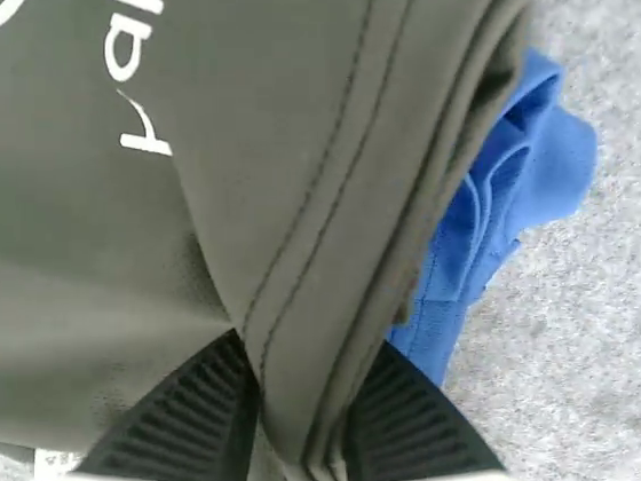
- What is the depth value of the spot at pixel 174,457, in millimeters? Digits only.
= 84
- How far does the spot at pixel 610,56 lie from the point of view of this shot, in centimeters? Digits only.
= 16.1
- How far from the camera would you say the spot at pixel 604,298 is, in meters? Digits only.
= 0.198
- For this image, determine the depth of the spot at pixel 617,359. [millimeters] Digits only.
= 210
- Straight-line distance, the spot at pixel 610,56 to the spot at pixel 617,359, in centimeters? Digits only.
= 12.2
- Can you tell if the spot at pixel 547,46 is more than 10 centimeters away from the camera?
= yes
